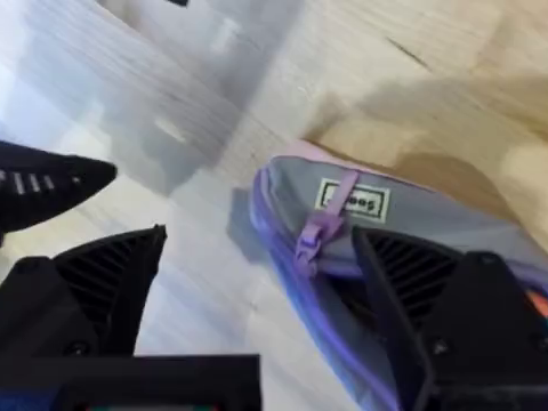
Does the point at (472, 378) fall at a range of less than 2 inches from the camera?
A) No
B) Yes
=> A)
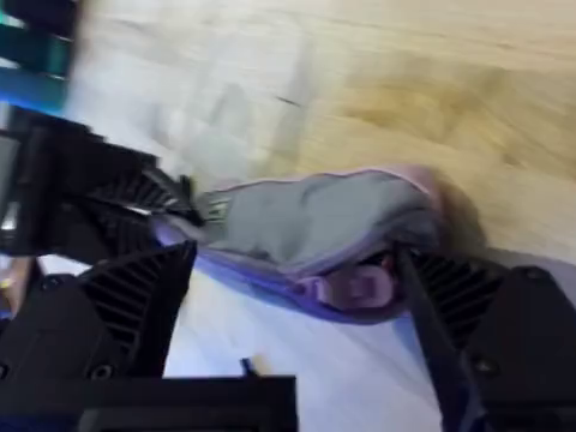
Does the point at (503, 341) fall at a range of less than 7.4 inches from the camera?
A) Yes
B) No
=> A)
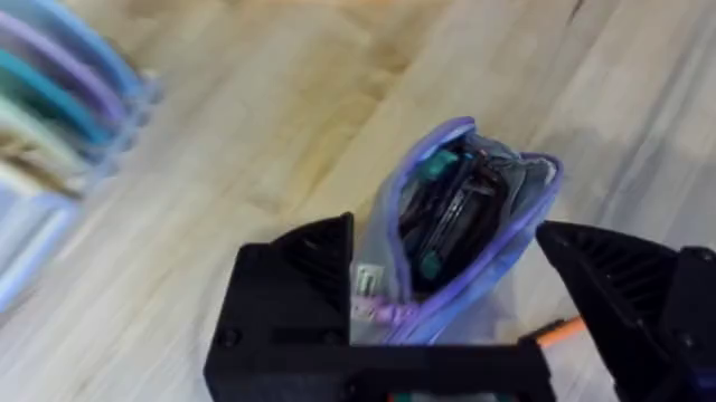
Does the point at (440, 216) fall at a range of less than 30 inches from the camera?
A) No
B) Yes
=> B)
